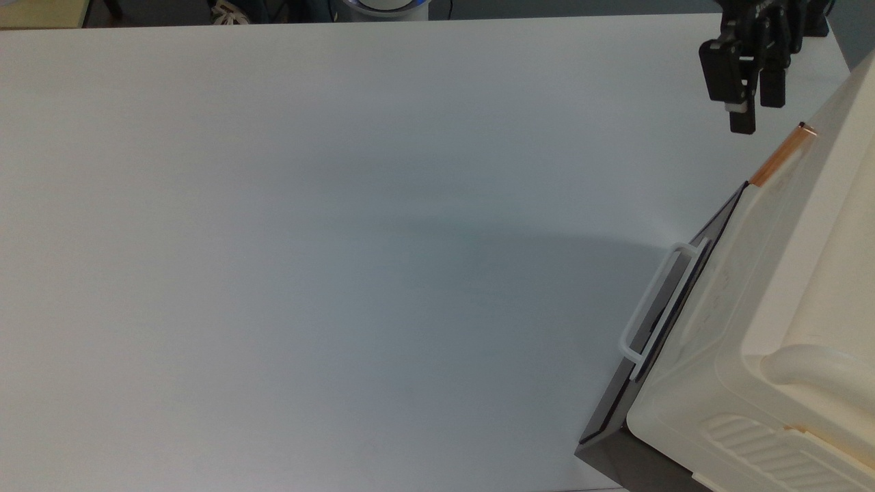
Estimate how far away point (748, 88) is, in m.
0.54
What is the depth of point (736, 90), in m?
0.53
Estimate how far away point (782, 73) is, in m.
0.58
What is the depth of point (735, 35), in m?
0.52
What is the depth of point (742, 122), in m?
0.56
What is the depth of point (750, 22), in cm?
51.7
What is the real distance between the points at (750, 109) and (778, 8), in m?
0.09
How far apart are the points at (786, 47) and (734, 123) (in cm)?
7.8
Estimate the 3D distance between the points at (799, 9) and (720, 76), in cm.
11.6
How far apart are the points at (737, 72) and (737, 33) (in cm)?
3.3
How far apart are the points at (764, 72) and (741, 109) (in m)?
0.07
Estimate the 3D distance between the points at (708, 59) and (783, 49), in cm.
9.3
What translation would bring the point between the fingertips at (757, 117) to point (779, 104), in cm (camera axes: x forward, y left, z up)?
0.3, -2.3, 1.4
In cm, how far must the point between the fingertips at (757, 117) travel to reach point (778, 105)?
2.7
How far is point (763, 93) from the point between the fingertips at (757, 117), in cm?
2.9
